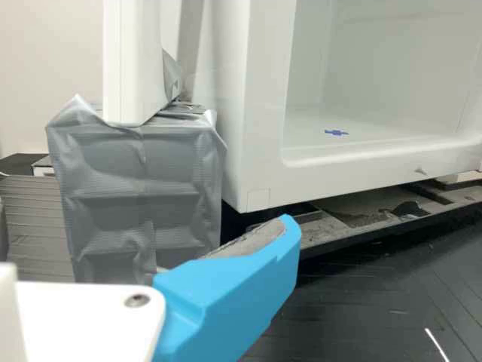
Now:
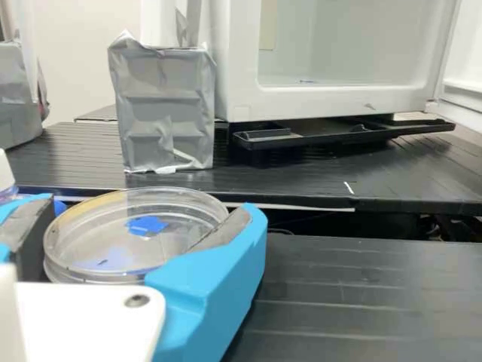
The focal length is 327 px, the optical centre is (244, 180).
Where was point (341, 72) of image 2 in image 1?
[362, 109]
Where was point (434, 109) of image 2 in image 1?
out of view
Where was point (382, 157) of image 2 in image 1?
[451, 255]
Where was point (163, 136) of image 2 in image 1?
[140, 251]
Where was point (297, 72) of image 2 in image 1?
[306, 105]
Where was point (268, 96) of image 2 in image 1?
[295, 173]
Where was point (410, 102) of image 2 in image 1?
[465, 162]
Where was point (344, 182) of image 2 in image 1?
[426, 331]
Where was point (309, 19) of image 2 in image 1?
[322, 45]
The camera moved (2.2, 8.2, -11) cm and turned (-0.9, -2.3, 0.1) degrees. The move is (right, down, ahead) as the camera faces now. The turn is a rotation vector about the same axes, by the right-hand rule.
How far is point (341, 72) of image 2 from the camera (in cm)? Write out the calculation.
Same point in image 1: (362, 109)
Lens distortion: small
Without the rotation = (362, 109) rotated by (0.9, 2.3, -0.1) degrees = (377, 102)
Disparity in x = 377 - 341 = 36 px
Pixels from centre = 377 - 244 = 133 px
Depth = (focal length × move right - pixels from centre × move ahead) / disparity = (327 × 2.2 - 133 × (-11)) / 36 = (719.4 - (-1463)) / 36 = 2182.4 / 36 = 60.6 cm
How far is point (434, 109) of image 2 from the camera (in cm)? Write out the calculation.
Same point in image 1: out of view, so can't triangulate
Depth ≈ 46.3 cm
